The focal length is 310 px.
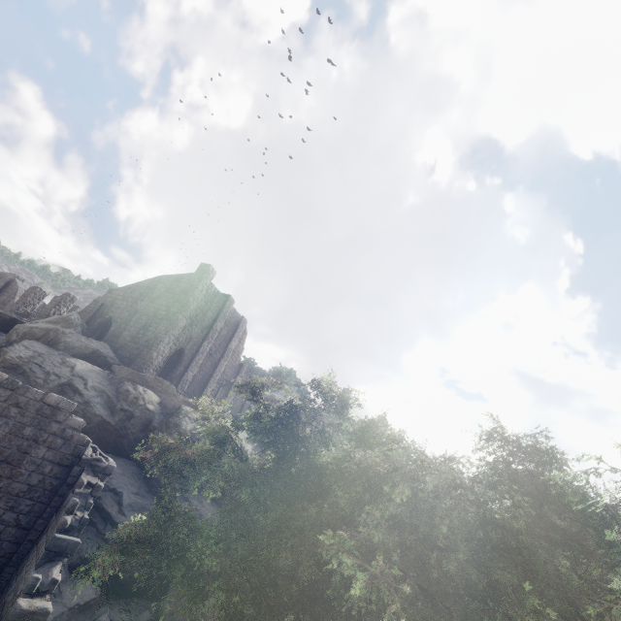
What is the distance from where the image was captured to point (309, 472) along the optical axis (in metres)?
9.44

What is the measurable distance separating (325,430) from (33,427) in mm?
10965

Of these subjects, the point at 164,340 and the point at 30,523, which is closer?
the point at 30,523

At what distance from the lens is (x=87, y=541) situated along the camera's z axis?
14469 millimetres

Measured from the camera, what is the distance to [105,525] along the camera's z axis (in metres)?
15.2

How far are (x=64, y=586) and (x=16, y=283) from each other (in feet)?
120

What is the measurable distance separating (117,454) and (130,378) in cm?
500

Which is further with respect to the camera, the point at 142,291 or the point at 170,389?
the point at 142,291

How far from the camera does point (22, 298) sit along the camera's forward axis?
1337 inches

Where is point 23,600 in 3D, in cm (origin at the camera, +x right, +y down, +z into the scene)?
(-743, 751, 805)

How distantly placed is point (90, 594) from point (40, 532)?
438 centimetres

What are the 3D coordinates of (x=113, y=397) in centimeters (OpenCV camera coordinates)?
(-1283, 564, 2017)

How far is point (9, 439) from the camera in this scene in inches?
441

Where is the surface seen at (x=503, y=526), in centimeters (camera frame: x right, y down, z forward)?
(326, 366, 526)

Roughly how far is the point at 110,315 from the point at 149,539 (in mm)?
28588

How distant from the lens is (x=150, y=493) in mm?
17750

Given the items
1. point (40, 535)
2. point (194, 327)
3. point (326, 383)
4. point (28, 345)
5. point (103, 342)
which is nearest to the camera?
point (326, 383)

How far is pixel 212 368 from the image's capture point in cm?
3528

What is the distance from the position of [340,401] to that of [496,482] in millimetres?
4691

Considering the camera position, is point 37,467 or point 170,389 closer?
point 37,467

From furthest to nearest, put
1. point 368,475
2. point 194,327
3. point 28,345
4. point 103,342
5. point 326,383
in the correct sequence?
point 194,327 → point 103,342 → point 28,345 → point 326,383 → point 368,475

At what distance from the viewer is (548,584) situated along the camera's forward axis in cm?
505

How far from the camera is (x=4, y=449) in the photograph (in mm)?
11086
